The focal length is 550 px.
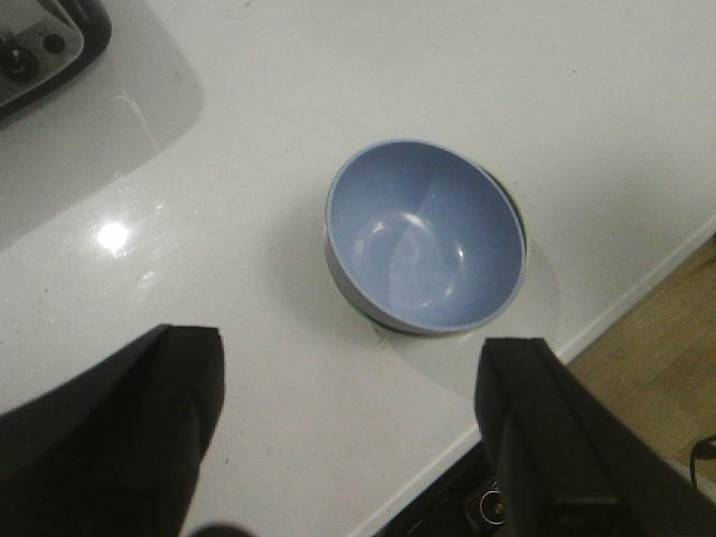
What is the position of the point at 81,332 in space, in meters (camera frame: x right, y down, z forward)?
(-0.197, 0.063, 0.392)

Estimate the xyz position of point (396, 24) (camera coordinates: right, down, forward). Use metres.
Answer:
(0.033, -0.192, 0.482)

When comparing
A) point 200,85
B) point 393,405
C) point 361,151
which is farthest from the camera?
point 200,85

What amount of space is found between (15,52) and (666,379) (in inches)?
48.21

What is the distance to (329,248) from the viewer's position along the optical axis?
1.059 ft

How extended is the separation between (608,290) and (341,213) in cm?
20.7

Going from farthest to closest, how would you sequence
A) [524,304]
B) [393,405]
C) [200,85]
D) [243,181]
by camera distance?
[200,85]
[243,181]
[524,304]
[393,405]

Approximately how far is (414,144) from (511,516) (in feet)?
0.995

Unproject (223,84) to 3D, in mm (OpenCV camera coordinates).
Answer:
(-114, -133, 461)

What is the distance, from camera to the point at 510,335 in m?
0.396

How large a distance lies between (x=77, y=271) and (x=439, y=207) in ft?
0.884

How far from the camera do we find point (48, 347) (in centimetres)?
38.8

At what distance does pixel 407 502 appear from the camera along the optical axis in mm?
360

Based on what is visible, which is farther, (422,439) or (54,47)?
(54,47)

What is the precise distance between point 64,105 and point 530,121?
0.382 metres

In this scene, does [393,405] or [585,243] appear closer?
[393,405]

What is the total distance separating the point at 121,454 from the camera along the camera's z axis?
79 millimetres

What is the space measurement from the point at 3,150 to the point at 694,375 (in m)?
1.251

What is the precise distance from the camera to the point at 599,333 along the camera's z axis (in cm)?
39.7

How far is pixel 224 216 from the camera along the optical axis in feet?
1.387

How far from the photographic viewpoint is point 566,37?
0.479 m

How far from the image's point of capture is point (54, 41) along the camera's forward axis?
0.414m

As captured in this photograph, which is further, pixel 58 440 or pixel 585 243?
pixel 585 243
